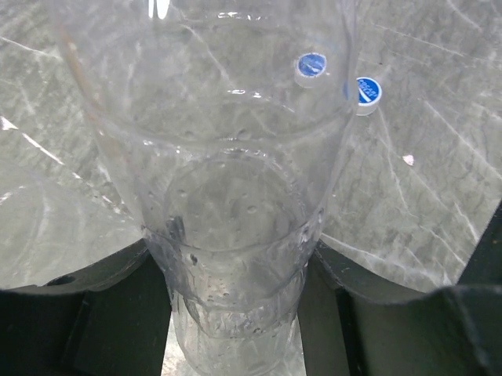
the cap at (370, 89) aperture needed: 2 cm
